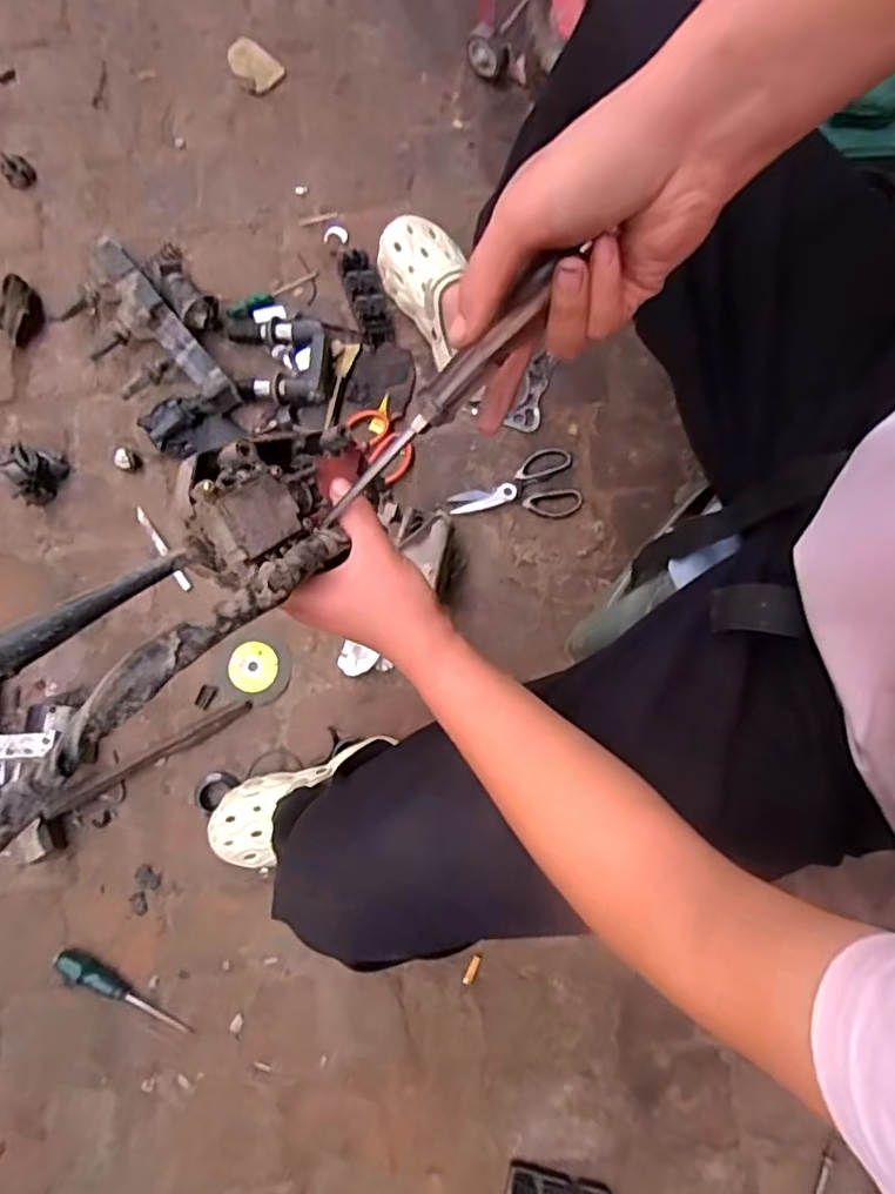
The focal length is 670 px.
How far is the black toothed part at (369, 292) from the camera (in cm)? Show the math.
Edges: (347, 248), (382, 345)
True size across the line of sight ≈ 14.5 cm
Size in pixels = √((382 - 347)² + (345 - 248)²) = 103 px
Distance from the camera = focal length × true size / size in pixels = 670 × 14.5 / 103 = 94.3 cm
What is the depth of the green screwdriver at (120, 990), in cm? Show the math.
Edges: (55, 957), (191, 1030)
True size across the line of sight ≈ 19.6 cm
Size in pixels = √((191 - 55)² + (1030 - 957)²) = 154 px
Distance from the camera = focal length × true size / size in pixels = 670 × 19.6 / 154 = 85.3 cm
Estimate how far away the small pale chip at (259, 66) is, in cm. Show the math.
Edges: (229, 47), (276, 87)
True size across the line of sight ≈ 9.2 cm
Size in pixels = √((276 - 229)² + (87 - 47)²) = 62 px
Distance from the camera = focal length × true size / size in pixels = 670 × 9.2 / 62 = 99.4 cm
